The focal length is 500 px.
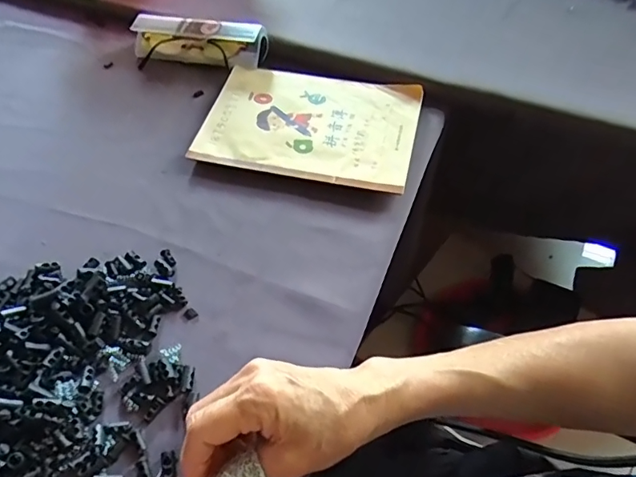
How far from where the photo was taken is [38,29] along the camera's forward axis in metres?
0.634

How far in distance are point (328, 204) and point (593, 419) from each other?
0.265 m

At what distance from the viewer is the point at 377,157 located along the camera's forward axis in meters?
0.475

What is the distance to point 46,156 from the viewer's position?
1.637 feet

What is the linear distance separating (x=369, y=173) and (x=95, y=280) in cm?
25.2

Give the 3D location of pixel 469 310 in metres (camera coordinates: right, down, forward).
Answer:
(0.236, 0.113, 0.778)

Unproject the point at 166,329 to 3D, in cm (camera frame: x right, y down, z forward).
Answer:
(-11.7, 7.0, 38.4)

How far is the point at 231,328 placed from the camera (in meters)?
0.388

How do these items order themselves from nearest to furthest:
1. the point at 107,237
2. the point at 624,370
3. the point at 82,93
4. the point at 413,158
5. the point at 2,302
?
the point at 624,370 < the point at 2,302 < the point at 107,237 < the point at 413,158 < the point at 82,93

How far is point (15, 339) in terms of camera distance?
36.7 centimetres

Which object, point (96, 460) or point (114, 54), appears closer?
point (96, 460)

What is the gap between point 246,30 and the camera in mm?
557

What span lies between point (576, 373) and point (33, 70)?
630mm

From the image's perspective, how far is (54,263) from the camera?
16.25 inches

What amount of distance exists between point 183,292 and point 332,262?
126 millimetres

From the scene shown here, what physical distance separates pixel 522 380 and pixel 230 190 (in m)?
0.294

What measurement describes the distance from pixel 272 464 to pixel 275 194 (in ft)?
0.821

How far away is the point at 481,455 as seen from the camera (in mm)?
410

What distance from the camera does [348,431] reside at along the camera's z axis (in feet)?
0.937

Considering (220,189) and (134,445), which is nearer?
(134,445)

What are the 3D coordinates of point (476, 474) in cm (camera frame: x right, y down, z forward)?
(12.1, 18.1, 38.1)

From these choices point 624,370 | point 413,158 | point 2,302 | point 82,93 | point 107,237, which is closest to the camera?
point 624,370
